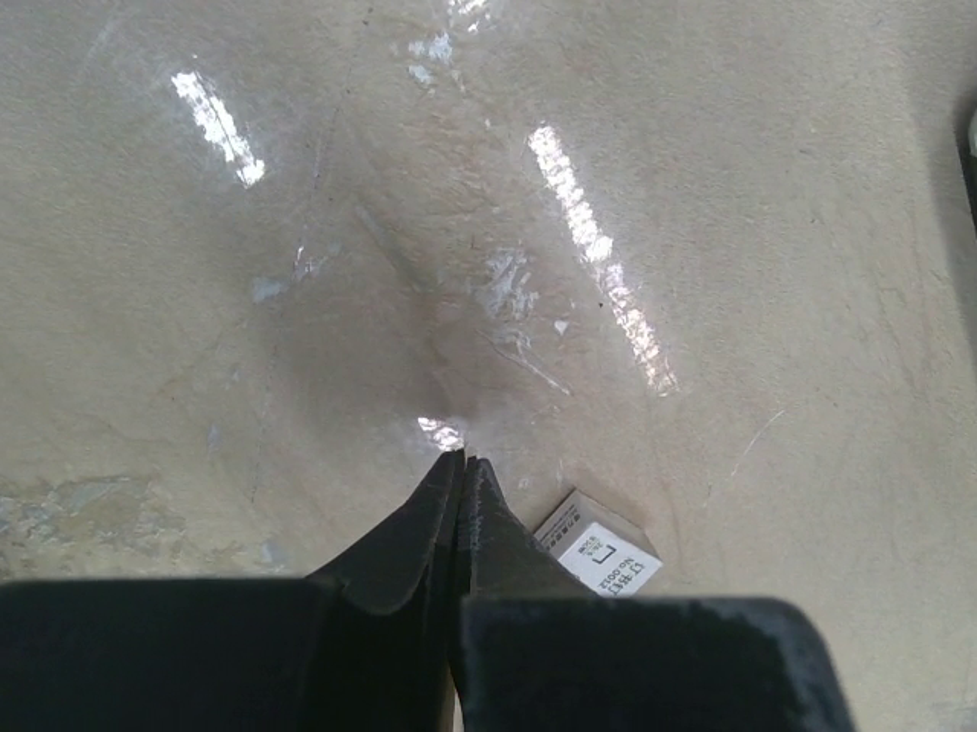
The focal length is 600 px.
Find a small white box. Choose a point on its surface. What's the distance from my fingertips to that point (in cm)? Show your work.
Where the fingertips would meet: at (465, 469), depth: about 14.8 cm
Small white box: at (599, 545), depth: about 16.7 cm
Forward = object depth - fingertip depth = 16.7 - 14.8 = 1.9 cm
Right of the fingertips: about 3.6 cm
Down from the fingertips: about 2.4 cm
Distance = sqrt(forward^2 + right^2 + down^2) = sqrt(1.9^2 + 3.6^2 + 2.4^2) = 4.7 cm
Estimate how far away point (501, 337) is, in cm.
15.6
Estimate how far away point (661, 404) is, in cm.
17.0
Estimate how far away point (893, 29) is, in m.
0.138
